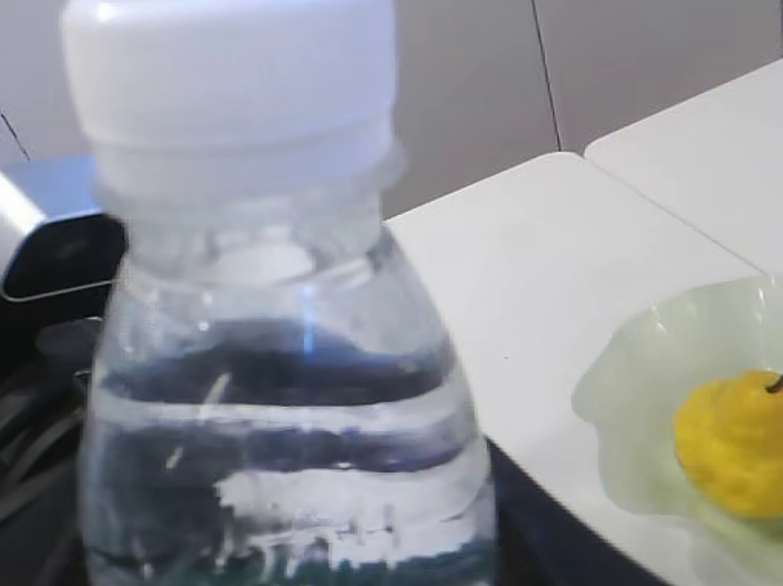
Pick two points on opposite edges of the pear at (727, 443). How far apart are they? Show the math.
Actual span: about 7.1 cm
Edge pixels: (727, 378), (727, 513)
Span in pixels = 513 - 378 = 135 px
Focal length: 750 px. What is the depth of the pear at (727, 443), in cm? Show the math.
Distance = focal length * actual span / span in pixels = 750 * 7.1 / 135 = 39.4 cm
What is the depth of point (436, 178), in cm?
125.7
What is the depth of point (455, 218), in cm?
76.5
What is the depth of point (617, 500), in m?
0.393
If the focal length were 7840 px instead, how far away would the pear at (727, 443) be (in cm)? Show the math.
Distance = focal length * actual span / span in pixels = 7840 * 7.1 / 135 = 412.3 cm
